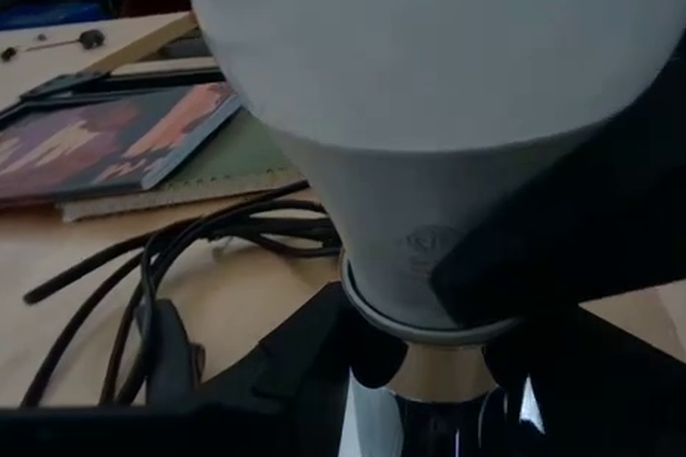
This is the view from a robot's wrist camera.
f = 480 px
distance from camera to the bulb at <450, 86>?
2.1 inches
